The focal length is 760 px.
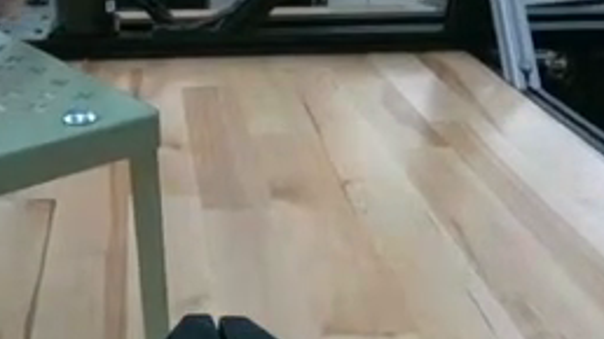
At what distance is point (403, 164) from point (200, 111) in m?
0.164

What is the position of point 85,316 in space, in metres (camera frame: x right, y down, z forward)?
(-0.099, 0.067, 0.332)

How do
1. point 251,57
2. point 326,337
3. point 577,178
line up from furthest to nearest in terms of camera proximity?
point 251,57 → point 577,178 → point 326,337

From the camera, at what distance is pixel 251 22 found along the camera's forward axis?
2.369ft

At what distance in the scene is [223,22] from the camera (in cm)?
71.5

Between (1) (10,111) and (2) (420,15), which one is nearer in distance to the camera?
(1) (10,111)

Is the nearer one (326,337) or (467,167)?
(326,337)

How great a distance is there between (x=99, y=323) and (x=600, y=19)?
2.105ft

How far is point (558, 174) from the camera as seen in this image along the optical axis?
1.704 ft

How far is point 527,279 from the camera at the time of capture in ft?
1.310

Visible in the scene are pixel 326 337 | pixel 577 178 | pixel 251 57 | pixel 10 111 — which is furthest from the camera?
pixel 251 57

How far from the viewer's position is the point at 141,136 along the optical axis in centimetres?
20.7

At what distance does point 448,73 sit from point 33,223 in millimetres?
414

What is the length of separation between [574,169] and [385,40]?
271 mm

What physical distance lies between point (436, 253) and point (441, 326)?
0.064m

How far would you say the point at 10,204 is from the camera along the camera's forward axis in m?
0.421

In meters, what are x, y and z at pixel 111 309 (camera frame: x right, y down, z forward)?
(-0.088, 0.065, 0.340)

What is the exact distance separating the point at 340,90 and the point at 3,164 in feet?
1.587

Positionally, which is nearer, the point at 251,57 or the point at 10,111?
the point at 10,111

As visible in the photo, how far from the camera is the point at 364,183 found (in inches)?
19.10

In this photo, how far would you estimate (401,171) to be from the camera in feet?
1.653

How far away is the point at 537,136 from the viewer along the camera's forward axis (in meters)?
0.577

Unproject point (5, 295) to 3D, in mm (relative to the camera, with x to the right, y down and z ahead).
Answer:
(-141, 60, 341)
